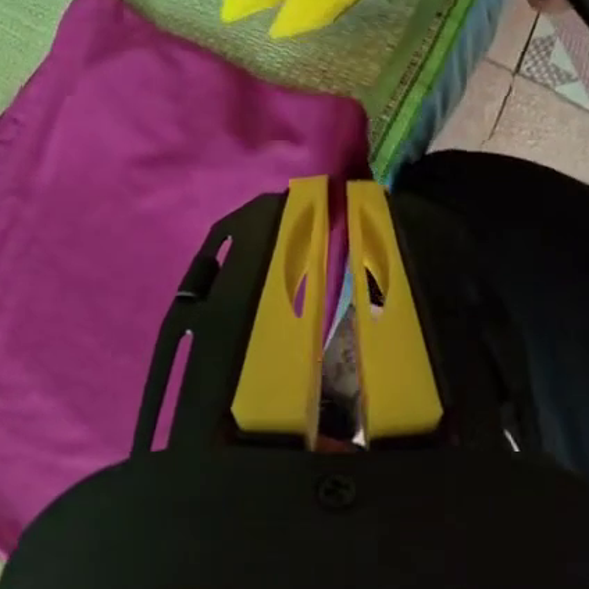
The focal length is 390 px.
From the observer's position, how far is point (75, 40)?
12.26 inches

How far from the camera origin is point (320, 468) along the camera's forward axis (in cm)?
5.8

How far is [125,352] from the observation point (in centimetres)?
31.3

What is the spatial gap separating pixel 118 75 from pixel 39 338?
254 millimetres

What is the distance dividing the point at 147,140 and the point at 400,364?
1.011ft

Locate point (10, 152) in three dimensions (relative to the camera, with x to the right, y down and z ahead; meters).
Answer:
(-0.314, -0.132, 0.344)

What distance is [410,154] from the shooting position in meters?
0.279

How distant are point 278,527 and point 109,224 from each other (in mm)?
325

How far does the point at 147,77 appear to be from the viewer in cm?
29.8

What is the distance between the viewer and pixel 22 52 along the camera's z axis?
362mm

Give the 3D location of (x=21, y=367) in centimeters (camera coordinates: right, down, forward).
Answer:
(-26.6, 8.5, 33.7)

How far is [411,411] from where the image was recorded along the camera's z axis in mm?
69

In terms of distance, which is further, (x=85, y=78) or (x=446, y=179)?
(x=85, y=78)

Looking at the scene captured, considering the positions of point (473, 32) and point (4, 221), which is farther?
point (4, 221)

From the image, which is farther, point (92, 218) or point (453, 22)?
point (92, 218)

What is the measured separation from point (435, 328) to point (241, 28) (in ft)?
1.104

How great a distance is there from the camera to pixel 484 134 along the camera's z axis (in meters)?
0.887

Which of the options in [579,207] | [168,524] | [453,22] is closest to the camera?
[168,524]

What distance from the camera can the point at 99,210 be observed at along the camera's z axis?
32.3 cm

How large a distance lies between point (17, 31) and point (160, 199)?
369 millimetres

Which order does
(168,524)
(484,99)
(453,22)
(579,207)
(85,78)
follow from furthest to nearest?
(484,99), (85,78), (453,22), (579,207), (168,524)

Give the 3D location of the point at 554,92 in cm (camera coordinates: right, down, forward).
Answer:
(72.9, -53.2, 82.5)

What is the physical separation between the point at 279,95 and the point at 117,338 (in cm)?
23.9
